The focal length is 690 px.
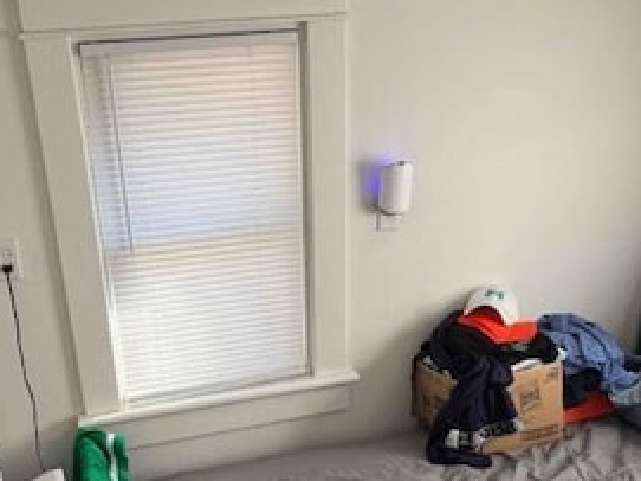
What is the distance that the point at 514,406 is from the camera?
2247 mm

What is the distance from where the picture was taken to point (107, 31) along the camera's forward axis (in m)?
1.93

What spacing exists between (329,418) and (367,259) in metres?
0.59

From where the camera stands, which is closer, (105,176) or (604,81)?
(105,176)

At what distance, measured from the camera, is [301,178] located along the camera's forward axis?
7.39ft

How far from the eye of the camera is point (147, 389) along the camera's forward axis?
2.21 metres

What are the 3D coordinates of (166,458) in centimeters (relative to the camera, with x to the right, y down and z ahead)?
(-54, 76, 225)

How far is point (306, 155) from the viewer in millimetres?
2219

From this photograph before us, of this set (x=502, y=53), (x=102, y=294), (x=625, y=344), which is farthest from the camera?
(x=625, y=344)

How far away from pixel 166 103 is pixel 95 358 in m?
0.80

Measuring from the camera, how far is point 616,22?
8.35 feet

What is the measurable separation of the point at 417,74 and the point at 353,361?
3.15 ft

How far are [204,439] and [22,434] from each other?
61 cm

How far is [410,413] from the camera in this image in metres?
2.58

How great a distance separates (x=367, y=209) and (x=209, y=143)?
573 mm

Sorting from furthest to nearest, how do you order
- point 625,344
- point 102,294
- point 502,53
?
point 625,344 → point 502,53 → point 102,294

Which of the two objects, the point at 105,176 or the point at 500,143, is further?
the point at 500,143

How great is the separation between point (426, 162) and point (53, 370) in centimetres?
139

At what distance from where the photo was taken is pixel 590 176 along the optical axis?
8.69ft

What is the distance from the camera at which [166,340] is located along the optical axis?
220 centimetres

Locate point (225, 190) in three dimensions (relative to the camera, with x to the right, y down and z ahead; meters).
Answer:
(-0.31, -0.14, 2.18)

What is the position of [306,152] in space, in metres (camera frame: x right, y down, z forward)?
(-0.06, -0.25, 2.22)
